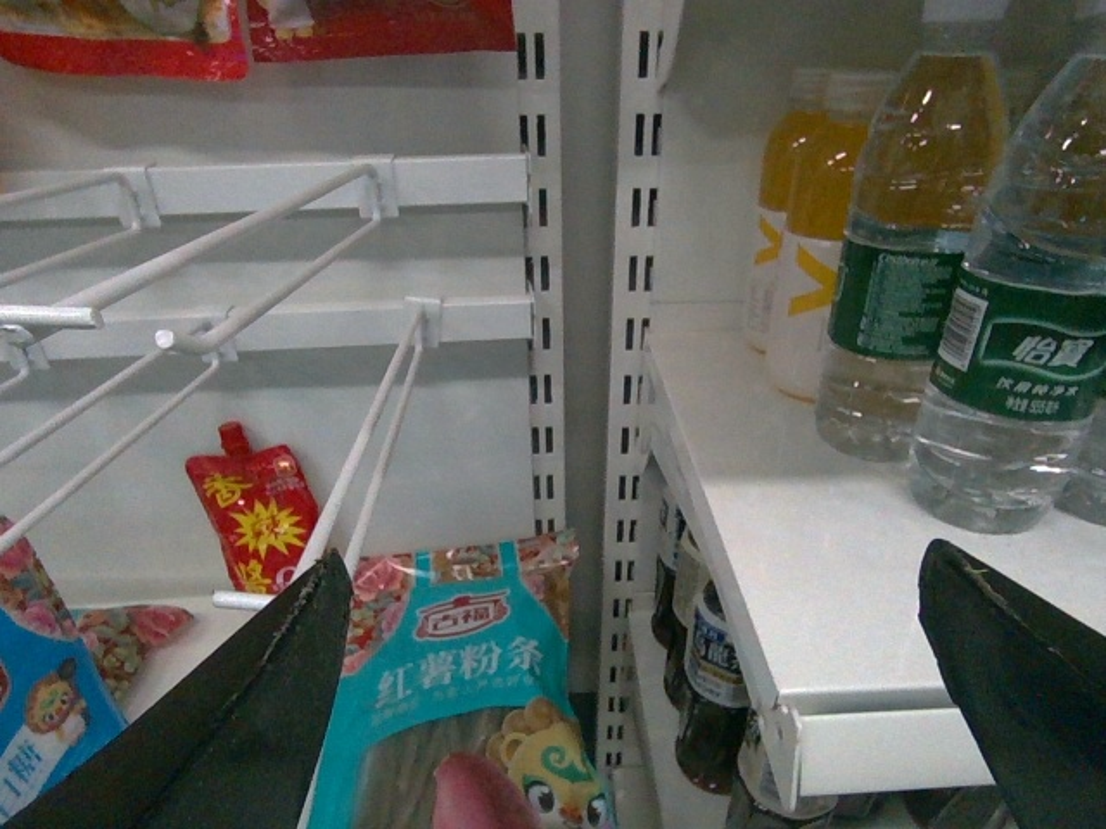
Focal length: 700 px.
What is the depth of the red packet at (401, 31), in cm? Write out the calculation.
Real size ≈ 14.8 cm
Edges: (251, 31), (514, 31)
Size in pixels = 514 - 251 = 263 px
Depth = focal length × real size / size in pixels = 700 × 14.8 / 263 = 39.4 cm
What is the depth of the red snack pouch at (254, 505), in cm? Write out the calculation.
Real size ≈ 8.1 cm
Edges: (213, 523), (306, 485)
Size in pixels = √((306 - 213)² + (523 - 485)²) = 100 px
Depth = focal length × real size / size in pixels = 700 × 8.1 / 100 = 56.7 cm
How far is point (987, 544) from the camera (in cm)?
31.2
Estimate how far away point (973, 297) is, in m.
0.281
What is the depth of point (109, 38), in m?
0.380
